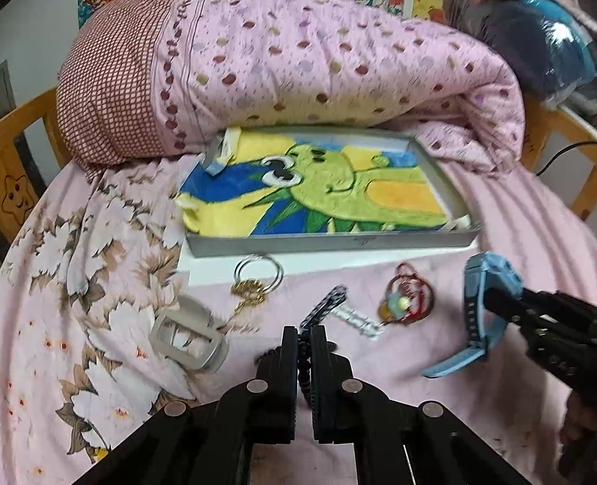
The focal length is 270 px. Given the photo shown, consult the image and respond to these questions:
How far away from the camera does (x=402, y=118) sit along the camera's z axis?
17.34 inches

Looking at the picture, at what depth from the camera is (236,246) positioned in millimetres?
262

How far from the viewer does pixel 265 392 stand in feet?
0.219

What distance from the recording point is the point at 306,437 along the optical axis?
5.90 inches

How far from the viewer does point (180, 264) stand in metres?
0.264

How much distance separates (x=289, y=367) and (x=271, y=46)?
0.403 meters

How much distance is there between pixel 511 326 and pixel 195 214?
373 millimetres

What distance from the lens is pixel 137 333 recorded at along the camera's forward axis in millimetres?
202

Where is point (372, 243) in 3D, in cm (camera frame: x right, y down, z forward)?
(7.7, 0.0, 27.2)

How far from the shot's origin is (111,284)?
0.233m

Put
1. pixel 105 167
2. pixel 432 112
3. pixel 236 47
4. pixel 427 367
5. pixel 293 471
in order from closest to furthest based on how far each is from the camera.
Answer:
pixel 293 471, pixel 427 367, pixel 236 47, pixel 105 167, pixel 432 112

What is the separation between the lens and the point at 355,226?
1.005ft

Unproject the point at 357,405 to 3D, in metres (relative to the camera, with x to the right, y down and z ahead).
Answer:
(0.017, 0.044, 0.062)

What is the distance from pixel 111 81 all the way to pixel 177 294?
0.366 m

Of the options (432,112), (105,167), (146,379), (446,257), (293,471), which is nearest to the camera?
(293,471)

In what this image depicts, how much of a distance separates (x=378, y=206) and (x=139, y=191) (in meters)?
0.355

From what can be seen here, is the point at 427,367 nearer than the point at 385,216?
Yes

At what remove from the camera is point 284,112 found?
37.7 cm

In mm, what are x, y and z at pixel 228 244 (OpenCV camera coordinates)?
(-70, 2, 259)

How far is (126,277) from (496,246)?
45.8 centimetres

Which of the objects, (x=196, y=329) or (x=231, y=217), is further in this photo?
(x=231, y=217)

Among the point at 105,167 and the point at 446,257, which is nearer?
the point at 446,257

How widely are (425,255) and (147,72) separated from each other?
46.8 centimetres
